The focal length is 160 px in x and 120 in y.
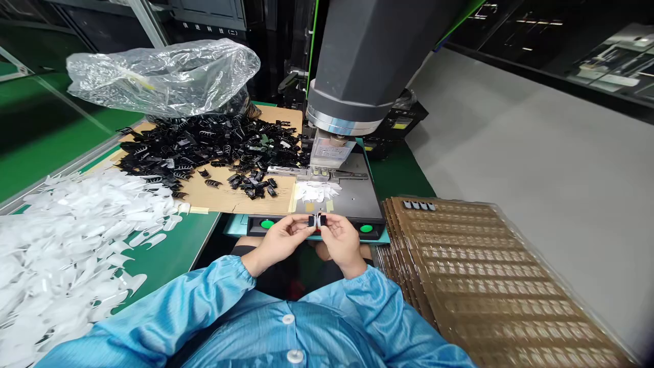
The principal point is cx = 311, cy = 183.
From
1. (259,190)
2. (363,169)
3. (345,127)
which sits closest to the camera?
(345,127)

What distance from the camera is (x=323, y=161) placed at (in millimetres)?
422

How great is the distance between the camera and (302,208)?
460 mm

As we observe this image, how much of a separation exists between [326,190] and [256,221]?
240 mm

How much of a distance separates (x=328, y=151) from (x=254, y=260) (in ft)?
1.084

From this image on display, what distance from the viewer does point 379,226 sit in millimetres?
524

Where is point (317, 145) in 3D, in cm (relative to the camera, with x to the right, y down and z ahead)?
(1.3, -11.5, 37.5)

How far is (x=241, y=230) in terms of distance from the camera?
48.0cm

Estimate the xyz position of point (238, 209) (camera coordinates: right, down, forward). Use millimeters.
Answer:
(-194, 95, 432)

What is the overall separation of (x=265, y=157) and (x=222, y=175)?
14.6cm

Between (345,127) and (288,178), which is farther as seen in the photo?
(288,178)

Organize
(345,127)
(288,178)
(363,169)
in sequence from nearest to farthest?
(345,127), (288,178), (363,169)

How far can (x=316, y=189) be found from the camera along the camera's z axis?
0.509 meters

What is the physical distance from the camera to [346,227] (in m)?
0.352

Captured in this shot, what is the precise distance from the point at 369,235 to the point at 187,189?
575mm

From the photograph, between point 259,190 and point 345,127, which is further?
point 259,190

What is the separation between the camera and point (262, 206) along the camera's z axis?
1.460ft

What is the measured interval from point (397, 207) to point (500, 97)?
6.762 ft

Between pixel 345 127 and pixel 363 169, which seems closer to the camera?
pixel 345 127

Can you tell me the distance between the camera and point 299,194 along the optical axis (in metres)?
0.486

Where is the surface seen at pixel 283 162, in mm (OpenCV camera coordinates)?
(-92, -86, 533)

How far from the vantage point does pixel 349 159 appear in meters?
0.667

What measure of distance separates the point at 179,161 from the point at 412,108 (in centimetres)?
181.2
